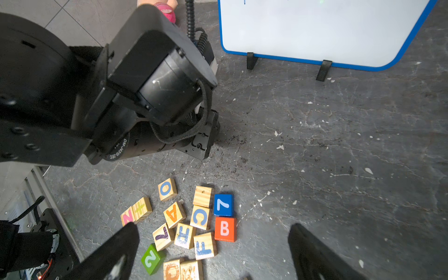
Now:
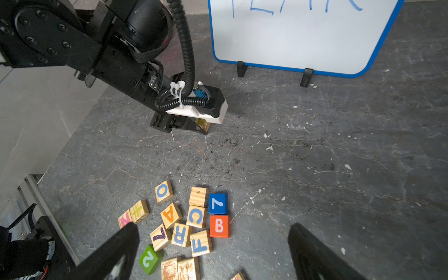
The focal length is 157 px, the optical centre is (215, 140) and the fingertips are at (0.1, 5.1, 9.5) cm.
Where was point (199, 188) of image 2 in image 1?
[204, 188]
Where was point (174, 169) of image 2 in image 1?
[178, 166]
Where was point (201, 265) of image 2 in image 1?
[205, 269]
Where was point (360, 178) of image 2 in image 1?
[383, 184]
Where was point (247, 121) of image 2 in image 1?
[256, 117]
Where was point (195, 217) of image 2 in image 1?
[199, 217]
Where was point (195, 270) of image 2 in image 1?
[198, 273]
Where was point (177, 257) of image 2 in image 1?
[180, 259]
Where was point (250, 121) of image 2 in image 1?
[260, 117]
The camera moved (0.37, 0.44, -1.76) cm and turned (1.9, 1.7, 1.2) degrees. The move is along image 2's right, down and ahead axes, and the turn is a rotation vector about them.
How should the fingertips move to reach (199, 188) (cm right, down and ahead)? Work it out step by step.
Same point in image 1: (204, 188)
Lens distortion: small
With the camera's turn undone = (204, 188) rotated by (-1.9, -1.7, -1.2) degrees = (200, 194)
Shift in y = 194 - 188 = 6 px, too small to triangulate
Depth by eye ≈ 28.2 cm
Right of the camera ≈ -3.0 cm
Down from the camera ≈ 8.1 cm
From the fingertips = (right, down, depth) - fingertips = (-3.0, 8.1, 28.2) - (0.1, 5.1, 9.5) = (-3.1, 3.0, 18.7) cm
Between the fingers? no
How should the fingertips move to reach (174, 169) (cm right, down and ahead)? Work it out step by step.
Same point in image 1: (178, 166)
Lens distortion: small
With the camera's turn undone = (178, 166) rotated by (-1.9, -1.7, -1.2) degrees = (173, 172)
Shift in y = 172 - 169 = 3 px, too small to triangulate
Depth by eye ≈ 33.3 cm
Right of the camera ≈ -8.8 cm
Down from the camera ≈ 5.8 cm
From the fingertips = (right, down, depth) - fingertips = (-8.8, 5.8, 33.3) - (0.1, 5.1, 9.5) = (-8.9, 0.7, 23.8) cm
Between the fingers? no
